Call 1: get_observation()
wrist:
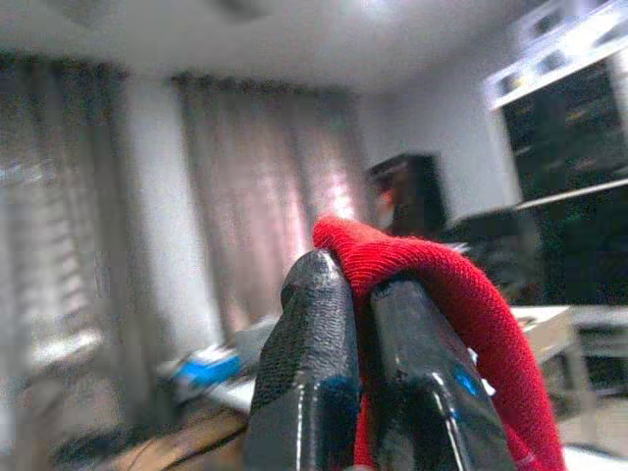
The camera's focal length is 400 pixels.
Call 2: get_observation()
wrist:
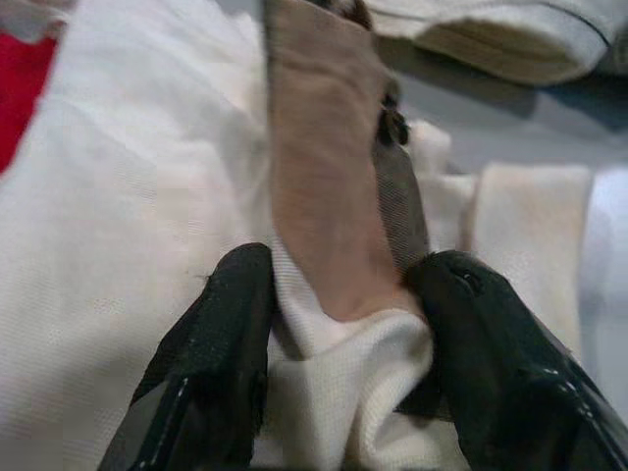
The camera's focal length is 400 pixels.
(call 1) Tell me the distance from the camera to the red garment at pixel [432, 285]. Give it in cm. 7.6
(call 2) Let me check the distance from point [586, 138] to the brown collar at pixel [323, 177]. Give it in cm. 13.6
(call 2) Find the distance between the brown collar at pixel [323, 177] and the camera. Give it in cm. 9.4
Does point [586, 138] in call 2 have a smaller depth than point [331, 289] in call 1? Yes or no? no
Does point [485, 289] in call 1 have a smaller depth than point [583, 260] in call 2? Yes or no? yes
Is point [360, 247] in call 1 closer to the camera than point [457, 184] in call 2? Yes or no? yes
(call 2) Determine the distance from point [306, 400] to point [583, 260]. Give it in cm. 10.6
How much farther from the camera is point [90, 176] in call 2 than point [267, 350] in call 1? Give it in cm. 4.3
